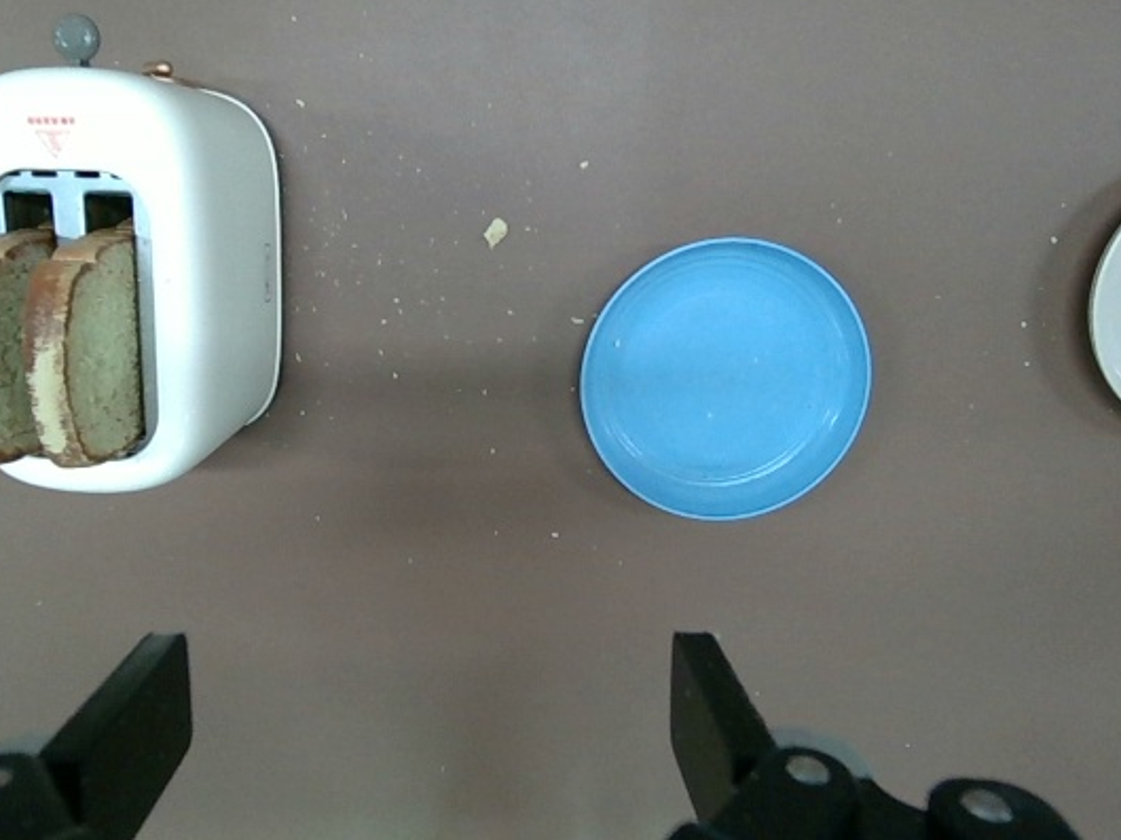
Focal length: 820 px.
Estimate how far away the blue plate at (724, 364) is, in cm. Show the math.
Real size ~ 19.6 cm
Edges: (582, 379), (870, 379)
Size in the image = 870 - 582 = 288 px
Depth = focal length * real size / size in the image = 820 * 19.6 / 288 = 55.8 cm
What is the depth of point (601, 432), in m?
0.57
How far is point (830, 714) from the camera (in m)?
0.63
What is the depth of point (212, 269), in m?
0.43
